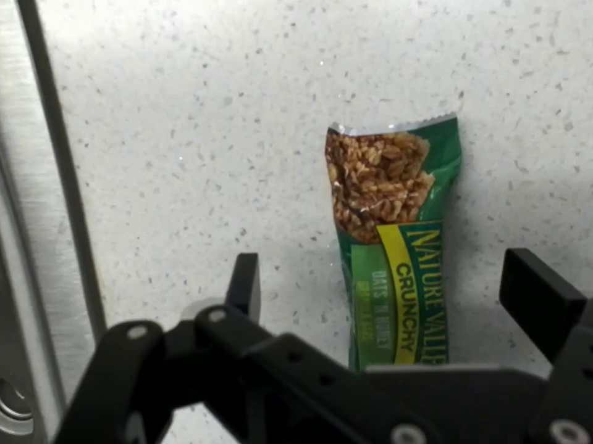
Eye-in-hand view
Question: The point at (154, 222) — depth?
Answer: 8.0 inches.

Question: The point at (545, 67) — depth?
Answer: 6.5 inches.

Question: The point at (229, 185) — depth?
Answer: 7.6 inches.

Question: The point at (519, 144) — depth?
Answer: 6.8 inches.

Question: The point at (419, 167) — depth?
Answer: 6.7 inches.

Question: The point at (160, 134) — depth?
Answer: 7.6 inches.

